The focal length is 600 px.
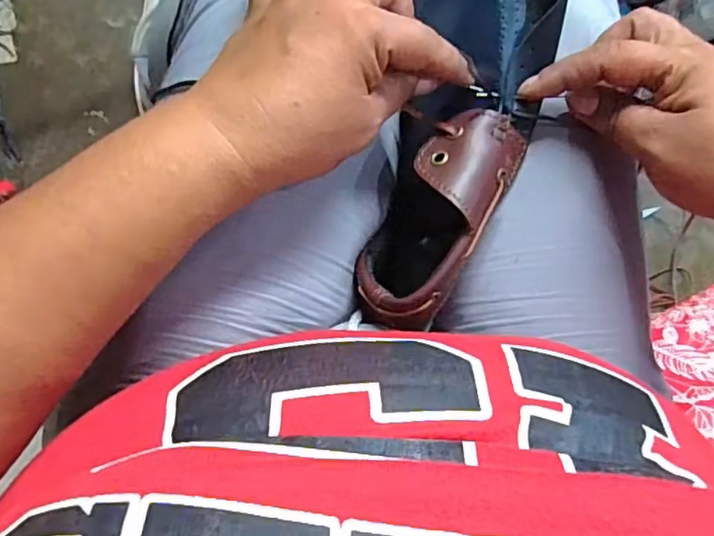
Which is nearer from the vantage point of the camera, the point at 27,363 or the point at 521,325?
the point at 27,363

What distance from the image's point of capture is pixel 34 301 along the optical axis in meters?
0.222

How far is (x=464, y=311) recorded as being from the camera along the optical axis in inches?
12.68

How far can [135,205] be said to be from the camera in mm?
227

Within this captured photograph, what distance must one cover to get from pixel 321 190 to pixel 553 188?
0.401ft

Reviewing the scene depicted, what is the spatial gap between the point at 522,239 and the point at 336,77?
135 mm

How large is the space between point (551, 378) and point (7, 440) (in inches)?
8.06

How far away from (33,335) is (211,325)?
0.085 meters

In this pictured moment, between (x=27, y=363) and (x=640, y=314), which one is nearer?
(x=27, y=363)

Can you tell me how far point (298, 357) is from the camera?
0.228m

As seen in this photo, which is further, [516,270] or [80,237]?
[516,270]

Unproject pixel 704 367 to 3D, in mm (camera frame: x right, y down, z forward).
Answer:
(293, 83, 485)

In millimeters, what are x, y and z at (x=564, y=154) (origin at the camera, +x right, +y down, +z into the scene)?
(110, -60, 308)

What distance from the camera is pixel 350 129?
9.95 inches

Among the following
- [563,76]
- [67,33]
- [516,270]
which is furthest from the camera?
[67,33]

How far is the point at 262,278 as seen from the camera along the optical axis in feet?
0.975

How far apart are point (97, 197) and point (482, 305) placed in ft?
0.630

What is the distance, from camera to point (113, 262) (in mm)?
229

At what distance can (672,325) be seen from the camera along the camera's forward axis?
532 mm

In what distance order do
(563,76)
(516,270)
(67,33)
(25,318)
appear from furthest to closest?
1. (67,33)
2. (516,270)
3. (563,76)
4. (25,318)

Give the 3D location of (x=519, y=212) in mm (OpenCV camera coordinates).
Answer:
(87, -30, 311)

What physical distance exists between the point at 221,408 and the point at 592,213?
0.212 meters

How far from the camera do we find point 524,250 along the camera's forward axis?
310 mm
